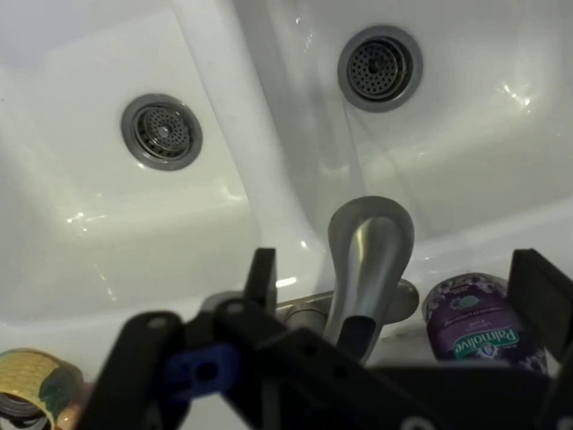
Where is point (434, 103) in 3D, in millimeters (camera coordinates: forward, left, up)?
(599, -206, 156)

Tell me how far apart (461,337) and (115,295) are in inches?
16.58

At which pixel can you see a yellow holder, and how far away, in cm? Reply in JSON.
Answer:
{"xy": [19, 381], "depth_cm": 51.5}

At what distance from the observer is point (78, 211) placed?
0.708 metres

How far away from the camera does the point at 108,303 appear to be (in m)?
0.568

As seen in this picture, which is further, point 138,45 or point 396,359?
point 138,45

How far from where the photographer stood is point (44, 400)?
518 millimetres

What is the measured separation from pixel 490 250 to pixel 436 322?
4.07 inches

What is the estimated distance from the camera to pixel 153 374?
92 millimetres

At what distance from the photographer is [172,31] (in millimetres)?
575

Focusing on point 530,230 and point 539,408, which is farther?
point 530,230

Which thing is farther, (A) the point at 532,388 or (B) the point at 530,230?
(B) the point at 530,230

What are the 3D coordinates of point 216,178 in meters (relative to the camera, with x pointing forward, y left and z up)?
(0.672, 0.105, 0.056)

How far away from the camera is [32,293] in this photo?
59.5 centimetres

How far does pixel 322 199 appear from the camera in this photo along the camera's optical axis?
1.962 ft

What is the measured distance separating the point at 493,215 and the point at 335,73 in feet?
0.909

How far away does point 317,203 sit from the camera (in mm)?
573

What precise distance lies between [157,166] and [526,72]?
0.535m
